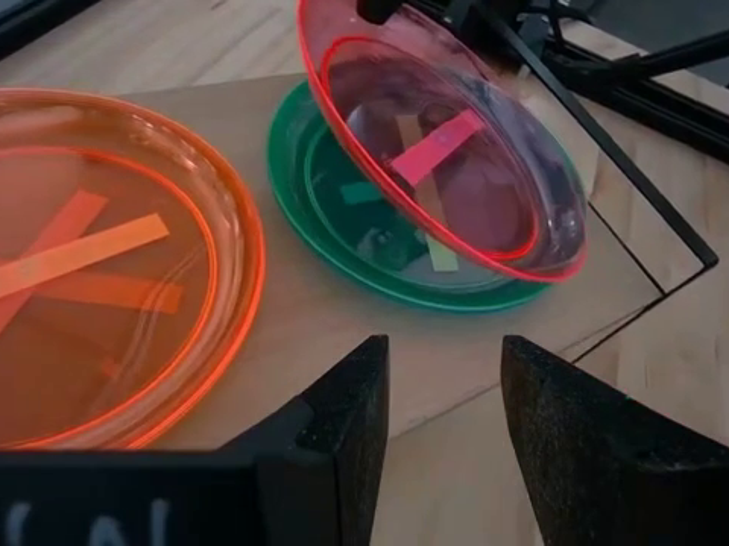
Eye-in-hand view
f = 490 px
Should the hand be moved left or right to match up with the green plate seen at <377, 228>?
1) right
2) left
2

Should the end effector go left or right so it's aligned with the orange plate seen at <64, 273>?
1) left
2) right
1

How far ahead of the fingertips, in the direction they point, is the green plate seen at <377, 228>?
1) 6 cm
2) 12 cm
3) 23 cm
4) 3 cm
2

